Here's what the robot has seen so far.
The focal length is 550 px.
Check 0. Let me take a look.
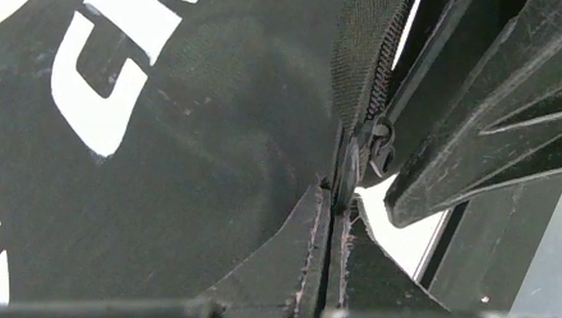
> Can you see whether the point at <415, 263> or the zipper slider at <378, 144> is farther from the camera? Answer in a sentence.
Of the point at <415, 263> and the zipper slider at <378, 144>, the more distant from the viewpoint is the point at <415, 263>.
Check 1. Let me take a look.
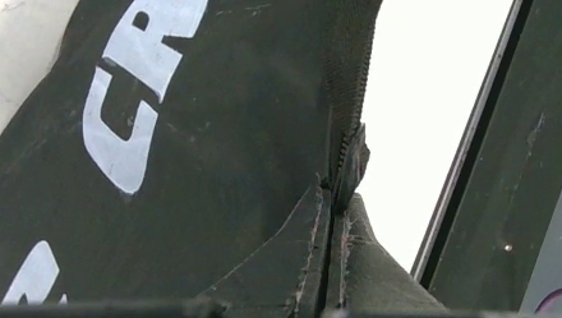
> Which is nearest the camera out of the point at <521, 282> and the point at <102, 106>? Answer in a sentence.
In the comparison between the point at <521, 282> and the point at <102, 106>, the closer to the camera is the point at <102, 106>.
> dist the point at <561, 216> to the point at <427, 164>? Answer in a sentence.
The segment joining the point at <561, 216> and the point at <427, 164> has a length of 20.4cm.
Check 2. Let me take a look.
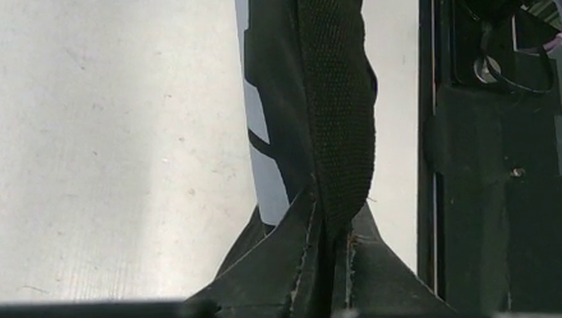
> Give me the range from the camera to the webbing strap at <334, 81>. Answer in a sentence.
The distance between the lens and the webbing strap at <334, 81> is 11.0cm.
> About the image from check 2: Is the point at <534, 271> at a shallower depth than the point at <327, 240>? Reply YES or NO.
NO
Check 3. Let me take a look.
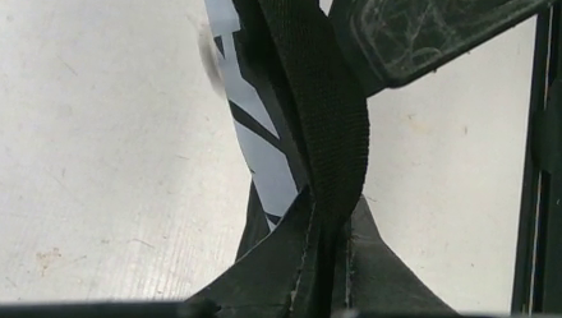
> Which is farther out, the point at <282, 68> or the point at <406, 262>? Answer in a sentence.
Of the two, the point at <282, 68> and the point at <406, 262>, the farther is the point at <406, 262>.
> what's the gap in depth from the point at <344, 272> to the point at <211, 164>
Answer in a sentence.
The depth of the point at <211, 164> exceeds that of the point at <344, 272> by 34.6cm.
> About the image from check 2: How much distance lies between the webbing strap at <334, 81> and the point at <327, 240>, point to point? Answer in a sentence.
As the crow flies, the webbing strap at <334, 81> to the point at <327, 240> is 3.2cm.
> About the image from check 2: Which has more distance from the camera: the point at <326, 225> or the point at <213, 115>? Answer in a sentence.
Depth comparison of the point at <213, 115> and the point at <326, 225>: the farther is the point at <213, 115>.
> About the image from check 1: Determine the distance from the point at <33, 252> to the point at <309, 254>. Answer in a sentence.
The straight-line distance between the point at <33, 252> and the point at <309, 254> is 22.9cm.
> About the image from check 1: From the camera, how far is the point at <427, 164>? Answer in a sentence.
From the lens, the point at <427, 164> is about 43.6cm away.
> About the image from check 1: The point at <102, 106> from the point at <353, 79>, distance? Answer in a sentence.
As the crow flies, the point at <102, 106> to the point at <353, 79> is 17.3cm.
